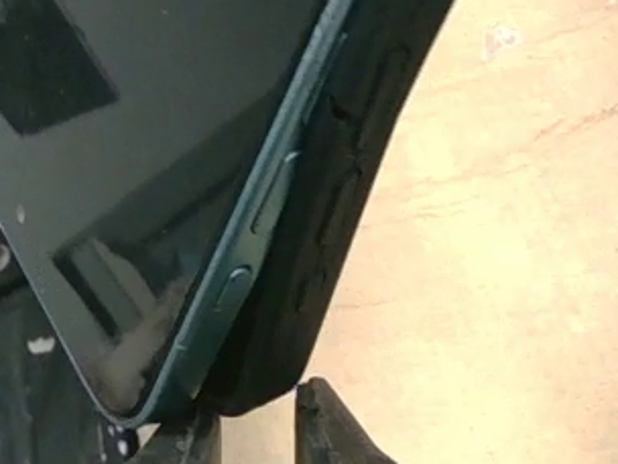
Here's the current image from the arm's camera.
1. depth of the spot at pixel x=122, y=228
4.9 in.
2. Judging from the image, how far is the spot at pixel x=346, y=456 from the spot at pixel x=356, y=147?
1.4 in.
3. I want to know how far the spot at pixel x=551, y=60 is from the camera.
13.0 in.
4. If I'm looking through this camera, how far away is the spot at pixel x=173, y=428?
4.5 in.
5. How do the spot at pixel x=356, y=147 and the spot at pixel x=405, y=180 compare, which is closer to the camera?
The spot at pixel x=356, y=147.
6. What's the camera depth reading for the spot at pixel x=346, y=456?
4.1 in.
